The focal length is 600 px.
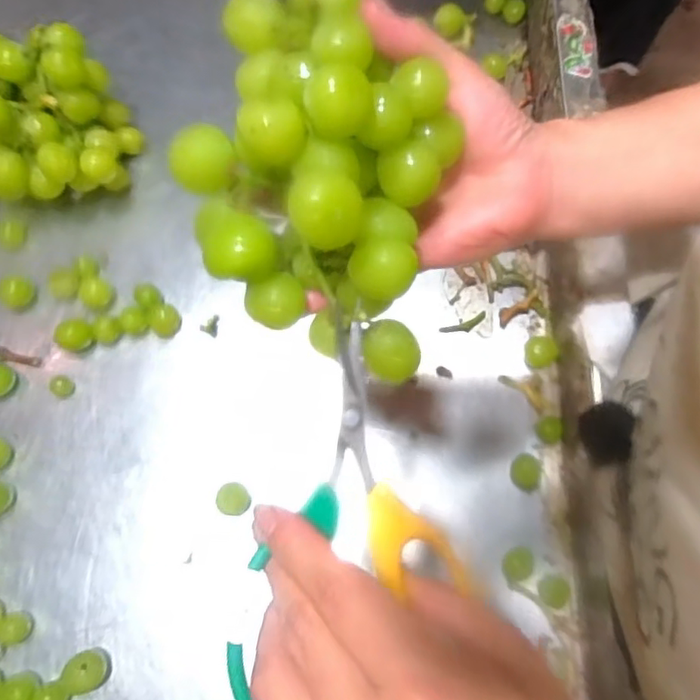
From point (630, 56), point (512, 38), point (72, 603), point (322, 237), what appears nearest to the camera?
point (322, 237)

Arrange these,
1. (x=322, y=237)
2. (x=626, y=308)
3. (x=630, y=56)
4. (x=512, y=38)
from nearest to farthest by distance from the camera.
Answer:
(x=322, y=237), (x=626, y=308), (x=512, y=38), (x=630, y=56)

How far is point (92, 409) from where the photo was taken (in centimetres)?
50.0

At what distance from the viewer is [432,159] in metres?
0.237

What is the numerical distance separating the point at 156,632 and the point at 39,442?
6.73 inches

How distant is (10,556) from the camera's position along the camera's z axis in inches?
18.30

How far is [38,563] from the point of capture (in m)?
0.461

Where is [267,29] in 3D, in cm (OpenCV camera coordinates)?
(-3.4, -13.8, 25.4)

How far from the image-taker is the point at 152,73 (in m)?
0.624

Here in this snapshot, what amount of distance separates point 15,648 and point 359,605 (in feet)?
1.181

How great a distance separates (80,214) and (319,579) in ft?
1.570

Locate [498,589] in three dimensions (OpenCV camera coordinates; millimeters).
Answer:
(104, 164, 422)

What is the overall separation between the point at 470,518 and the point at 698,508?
0.902 ft

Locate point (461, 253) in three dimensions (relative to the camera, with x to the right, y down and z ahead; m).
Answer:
(0.052, -0.045, 0.271)

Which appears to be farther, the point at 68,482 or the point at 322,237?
the point at 68,482

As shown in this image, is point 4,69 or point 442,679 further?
point 4,69

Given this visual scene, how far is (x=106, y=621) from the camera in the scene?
0.444 m

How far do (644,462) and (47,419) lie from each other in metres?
0.443

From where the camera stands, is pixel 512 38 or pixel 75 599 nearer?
pixel 75 599

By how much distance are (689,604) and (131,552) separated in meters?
0.382

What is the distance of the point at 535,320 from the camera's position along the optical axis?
1.588 feet

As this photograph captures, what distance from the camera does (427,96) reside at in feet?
0.769

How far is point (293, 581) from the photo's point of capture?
8.11 inches
